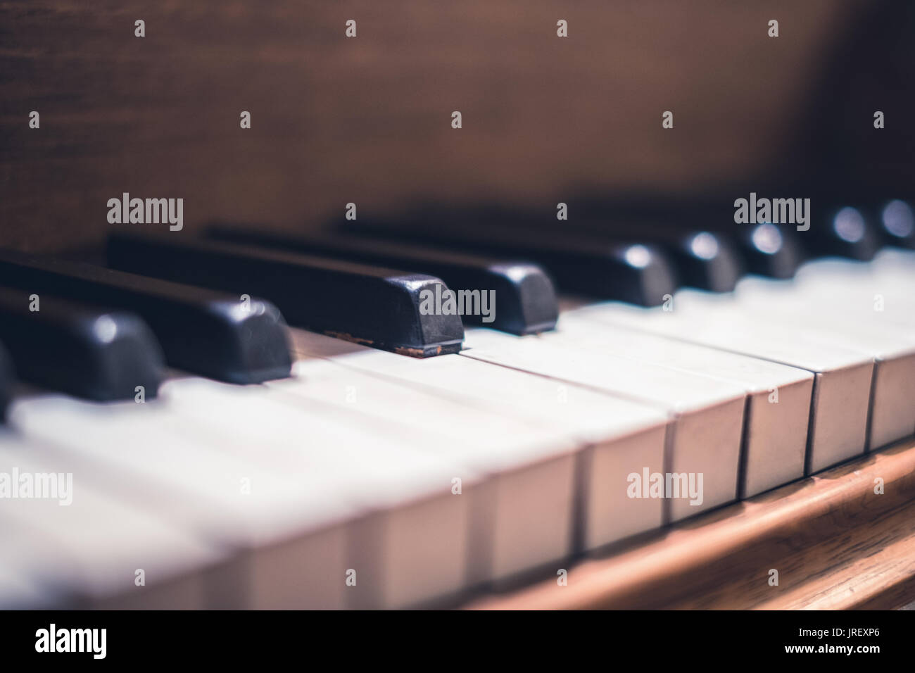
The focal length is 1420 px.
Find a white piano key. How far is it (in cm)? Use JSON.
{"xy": [538, 410], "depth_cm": 24.2}
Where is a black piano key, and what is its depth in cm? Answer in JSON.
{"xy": [305, 290], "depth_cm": 29.2}
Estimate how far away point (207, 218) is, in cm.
33.4
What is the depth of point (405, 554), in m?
0.21
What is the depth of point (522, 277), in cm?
30.0
